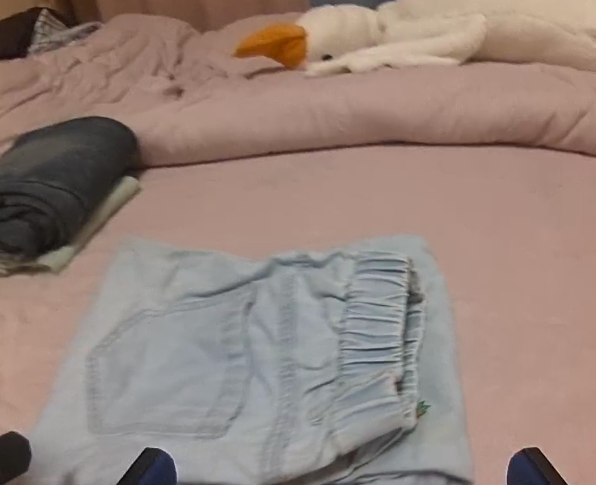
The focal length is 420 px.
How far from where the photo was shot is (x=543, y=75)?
466 mm

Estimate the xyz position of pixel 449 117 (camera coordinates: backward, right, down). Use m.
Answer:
(-0.452, 0.166, -0.149)

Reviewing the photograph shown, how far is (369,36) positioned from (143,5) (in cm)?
97.9

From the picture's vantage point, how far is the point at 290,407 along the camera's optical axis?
19.1 centimetres

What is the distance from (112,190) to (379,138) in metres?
0.334

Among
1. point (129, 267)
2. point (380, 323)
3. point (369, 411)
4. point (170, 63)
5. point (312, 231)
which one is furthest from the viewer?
point (170, 63)

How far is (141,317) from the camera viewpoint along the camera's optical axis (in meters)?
0.263

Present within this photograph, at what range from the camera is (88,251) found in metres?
0.443

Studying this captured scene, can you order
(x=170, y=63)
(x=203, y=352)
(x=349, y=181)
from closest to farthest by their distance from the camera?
1. (x=203, y=352)
2. (x=349, y=181)
3. (x=170, y=63)

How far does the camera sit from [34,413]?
0.255 m

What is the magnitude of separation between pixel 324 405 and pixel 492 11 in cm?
61.7

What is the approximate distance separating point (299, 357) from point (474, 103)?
0.379 meters

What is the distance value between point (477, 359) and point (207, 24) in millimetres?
1380

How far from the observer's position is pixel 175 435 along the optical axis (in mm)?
197

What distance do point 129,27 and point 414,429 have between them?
4.246 feet

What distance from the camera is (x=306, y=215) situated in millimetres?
392

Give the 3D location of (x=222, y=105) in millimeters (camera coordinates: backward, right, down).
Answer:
(-547, -102, -187)

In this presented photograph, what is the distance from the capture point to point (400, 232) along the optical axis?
341 mm

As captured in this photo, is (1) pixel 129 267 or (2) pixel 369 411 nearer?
(2) pixel 369 411

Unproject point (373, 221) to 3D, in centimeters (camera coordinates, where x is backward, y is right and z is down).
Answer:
(-36.2, 6.4, -1.9)

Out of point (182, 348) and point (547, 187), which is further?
point (547, 187)

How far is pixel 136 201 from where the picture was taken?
520 millimetres

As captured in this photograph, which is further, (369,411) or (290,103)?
(290,103)
